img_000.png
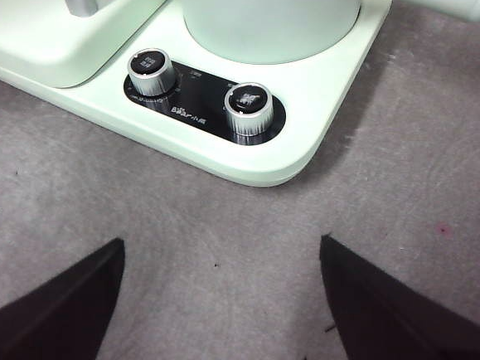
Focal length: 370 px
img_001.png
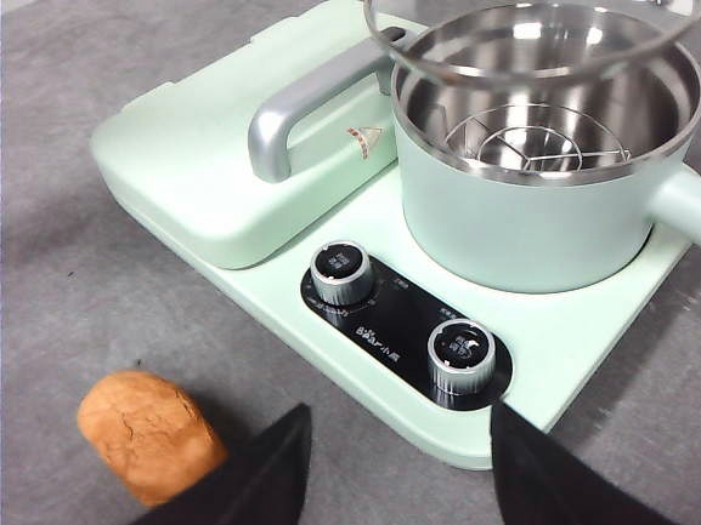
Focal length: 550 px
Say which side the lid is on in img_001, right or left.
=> Right.
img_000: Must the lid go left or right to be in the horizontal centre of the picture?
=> Right.
